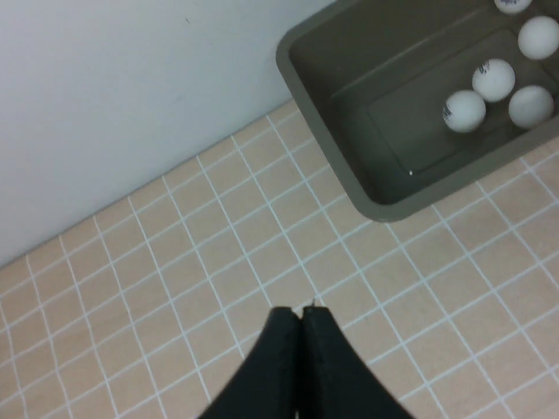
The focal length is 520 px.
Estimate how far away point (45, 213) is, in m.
0.609
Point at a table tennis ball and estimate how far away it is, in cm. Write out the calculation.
Position in the image: (463, 114)
Edges: (448, 126), (479, 96)
Size in the image = √((479 − 448)² + (126 − 96)²) = 43 px
True size ≈ 4.0 cm
Depth = focal length × true size ÷ size in the image = 520 × 4.0 ÷ 43 = 48.4 cm
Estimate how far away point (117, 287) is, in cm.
59.6
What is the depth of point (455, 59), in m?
0.570
